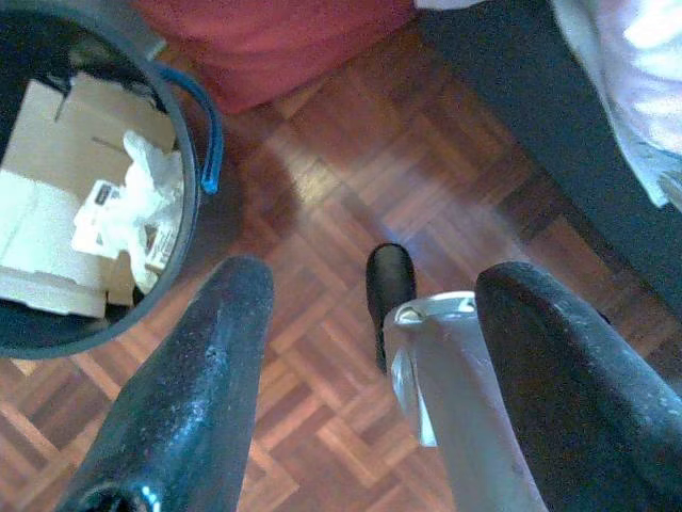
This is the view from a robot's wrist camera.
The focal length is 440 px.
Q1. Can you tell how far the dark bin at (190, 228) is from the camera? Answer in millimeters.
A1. 358 mm, roughly.

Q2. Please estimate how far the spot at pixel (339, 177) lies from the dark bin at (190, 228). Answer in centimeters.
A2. They're about 31.1 cm apart.

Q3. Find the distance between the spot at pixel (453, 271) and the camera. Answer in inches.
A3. Looks like 24.9 in.

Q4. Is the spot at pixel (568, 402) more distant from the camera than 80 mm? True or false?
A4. False

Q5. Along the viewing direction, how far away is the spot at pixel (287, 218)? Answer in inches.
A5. Around 25.1 in.

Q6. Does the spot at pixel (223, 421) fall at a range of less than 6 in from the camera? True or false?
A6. True

